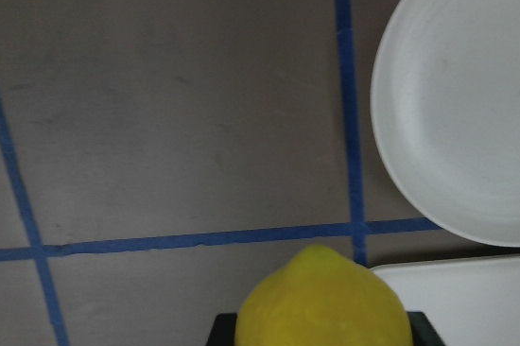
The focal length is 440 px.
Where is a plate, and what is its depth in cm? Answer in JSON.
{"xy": [478, 84], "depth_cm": 28.3}
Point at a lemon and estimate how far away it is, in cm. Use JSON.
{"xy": [323, 337], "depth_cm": 12.0}
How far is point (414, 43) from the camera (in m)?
0.273
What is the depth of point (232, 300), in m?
0.337
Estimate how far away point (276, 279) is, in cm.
13.9
